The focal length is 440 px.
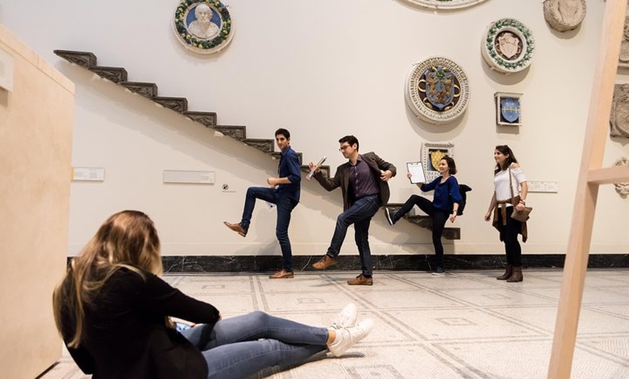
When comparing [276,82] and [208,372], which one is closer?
[208,372]

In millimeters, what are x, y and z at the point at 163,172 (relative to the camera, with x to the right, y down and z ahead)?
(-2016, -226, 5844)

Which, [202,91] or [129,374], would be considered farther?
[202,91]

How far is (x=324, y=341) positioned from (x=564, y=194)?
6.13m

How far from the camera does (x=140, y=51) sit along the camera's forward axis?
19.3ft

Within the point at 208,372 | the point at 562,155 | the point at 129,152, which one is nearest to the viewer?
the point at 208,372

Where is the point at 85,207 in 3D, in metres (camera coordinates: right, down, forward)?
(-2.95, 0.24, 5.67)

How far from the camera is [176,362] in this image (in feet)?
4.86

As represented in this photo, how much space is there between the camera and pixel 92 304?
4.50 feet

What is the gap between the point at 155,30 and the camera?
593 centimetres

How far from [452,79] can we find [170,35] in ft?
13.5

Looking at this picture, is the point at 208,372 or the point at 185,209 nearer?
the point at 208,372

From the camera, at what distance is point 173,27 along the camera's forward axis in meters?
5.94

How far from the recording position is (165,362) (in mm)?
1452

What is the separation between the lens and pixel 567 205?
22.7 ft

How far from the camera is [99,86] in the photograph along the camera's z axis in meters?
5.73

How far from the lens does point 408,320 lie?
3.23 meters

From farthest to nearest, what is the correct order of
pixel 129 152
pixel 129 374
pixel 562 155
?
1. pixel 562 155
2. pixel 129 152
3. pixel 129 374

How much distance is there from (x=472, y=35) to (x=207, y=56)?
13.3ft

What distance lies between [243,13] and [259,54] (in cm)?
62

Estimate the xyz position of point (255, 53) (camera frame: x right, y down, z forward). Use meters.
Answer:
(-0.83, -1.91, 6.18)

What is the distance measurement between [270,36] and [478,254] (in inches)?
173

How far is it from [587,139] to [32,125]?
2070mm
